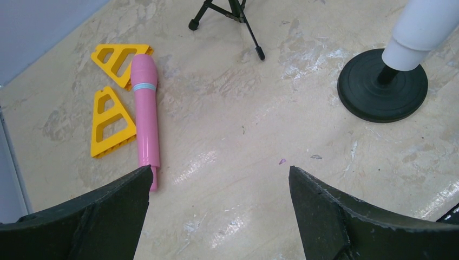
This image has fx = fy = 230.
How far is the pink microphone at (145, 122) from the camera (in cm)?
36.1
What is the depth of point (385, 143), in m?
0.305
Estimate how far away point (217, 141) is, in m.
0.365
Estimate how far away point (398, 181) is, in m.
0.289
